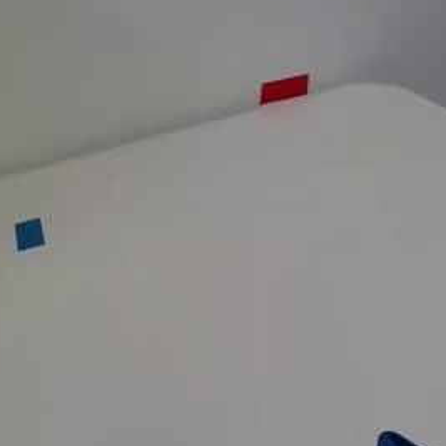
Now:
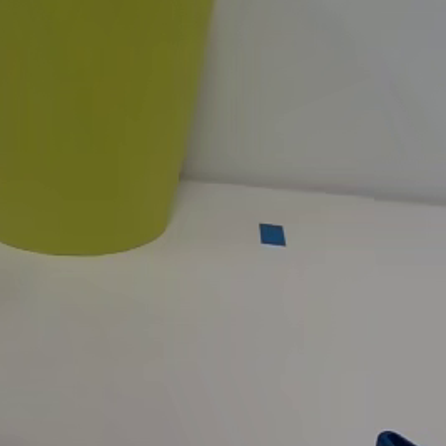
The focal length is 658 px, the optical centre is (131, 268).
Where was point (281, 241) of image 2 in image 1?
[39, 239]
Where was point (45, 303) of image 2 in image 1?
out of view
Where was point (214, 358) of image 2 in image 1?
out of view
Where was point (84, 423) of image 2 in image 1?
out of view
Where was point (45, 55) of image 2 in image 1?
out of view
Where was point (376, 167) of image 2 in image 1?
[125, 109]
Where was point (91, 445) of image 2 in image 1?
out of view
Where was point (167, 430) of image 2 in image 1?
out of view
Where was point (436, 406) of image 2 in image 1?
[218, 395]
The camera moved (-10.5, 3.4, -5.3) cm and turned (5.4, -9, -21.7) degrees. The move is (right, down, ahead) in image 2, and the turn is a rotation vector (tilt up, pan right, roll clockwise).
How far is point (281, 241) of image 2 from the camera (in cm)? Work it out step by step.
In image 1: (39, 239)
Lens distortion: small
With the camera's turn undone = (39, 239) rotated by (-5.4, 9, 21.7) degrees = (146, 287)
Disparity in x = 146 − 281 = -135 px
Pixels from centre = 146 − 131 = 15 px
Depth = (focal length × move right − pixels from centre × move ahead) / disparity = (658 × (-10.5) − 15 × (-5.3)) / (-135) = (-6909 − (-79.5)) / (-135) = -6829.5 / (-135) = 50.6 cm
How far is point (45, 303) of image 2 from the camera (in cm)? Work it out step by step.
In image 1: out of view, so can't triangulate
Depth by eye ≈ 40.5 cm
